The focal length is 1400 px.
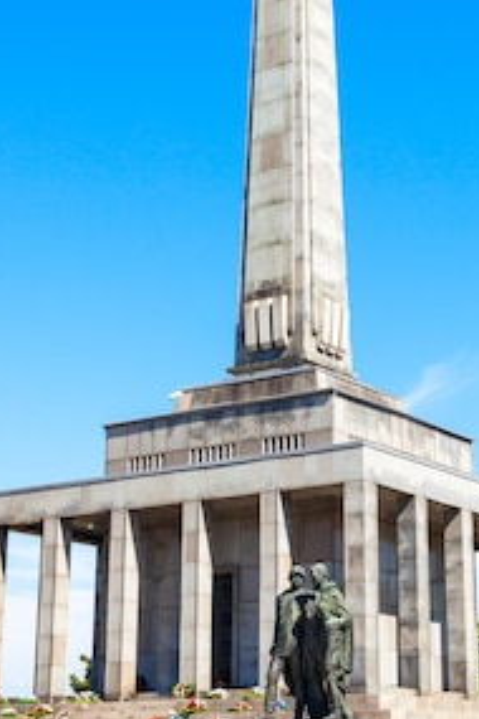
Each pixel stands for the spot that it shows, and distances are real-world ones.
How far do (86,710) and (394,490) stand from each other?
33.1 ft

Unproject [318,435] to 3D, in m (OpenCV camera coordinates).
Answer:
(2.23, 2.12, 39.42)

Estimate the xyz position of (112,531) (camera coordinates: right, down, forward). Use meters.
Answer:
(-3.73, 5.04, 41.67)

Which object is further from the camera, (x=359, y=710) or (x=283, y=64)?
(x=283, y=64)

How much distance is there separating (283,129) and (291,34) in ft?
10.8

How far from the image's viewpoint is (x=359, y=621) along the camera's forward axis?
3641cm

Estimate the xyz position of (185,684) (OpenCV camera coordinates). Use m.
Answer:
(-1.45, 8.75, 38.17)

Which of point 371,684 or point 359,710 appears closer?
point 359,710

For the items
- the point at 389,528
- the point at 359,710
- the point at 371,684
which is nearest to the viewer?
the point at 359,710

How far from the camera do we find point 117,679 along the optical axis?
40.3 metres

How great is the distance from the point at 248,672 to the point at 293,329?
10070 mm

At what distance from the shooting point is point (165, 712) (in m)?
35.6

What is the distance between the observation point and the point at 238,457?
133 feet

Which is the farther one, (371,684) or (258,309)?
(258,309)

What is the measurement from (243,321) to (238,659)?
33.2ft

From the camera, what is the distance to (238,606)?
138ft

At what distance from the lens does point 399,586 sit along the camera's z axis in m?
40.0

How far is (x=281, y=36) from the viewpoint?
146 ft

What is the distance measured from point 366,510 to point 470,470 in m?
9.54

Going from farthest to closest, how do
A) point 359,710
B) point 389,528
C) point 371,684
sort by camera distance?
point 389,528
point 371,684
point 359,710

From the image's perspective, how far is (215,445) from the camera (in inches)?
1639

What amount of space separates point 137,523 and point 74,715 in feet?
22.6

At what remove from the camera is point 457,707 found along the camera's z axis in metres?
36.7
